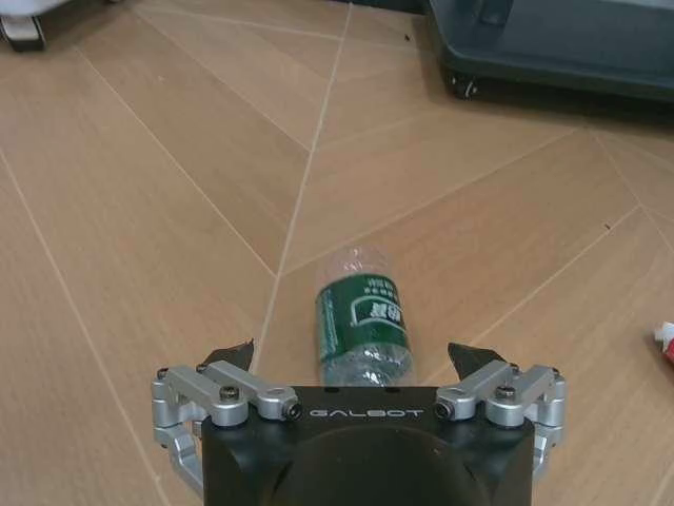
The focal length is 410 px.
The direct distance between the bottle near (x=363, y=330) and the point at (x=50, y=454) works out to 0.196 metres.
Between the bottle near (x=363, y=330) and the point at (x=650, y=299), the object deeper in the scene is the point at (x=650, y=299).
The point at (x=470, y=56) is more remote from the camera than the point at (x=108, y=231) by 0.180 metres.
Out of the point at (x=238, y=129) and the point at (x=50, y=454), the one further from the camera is the point at (x=238, y=129).
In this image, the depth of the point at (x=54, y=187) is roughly 0.388 metres.
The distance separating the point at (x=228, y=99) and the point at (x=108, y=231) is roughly 0.270 metres.
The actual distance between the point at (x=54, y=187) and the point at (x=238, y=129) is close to 0.206 metres.
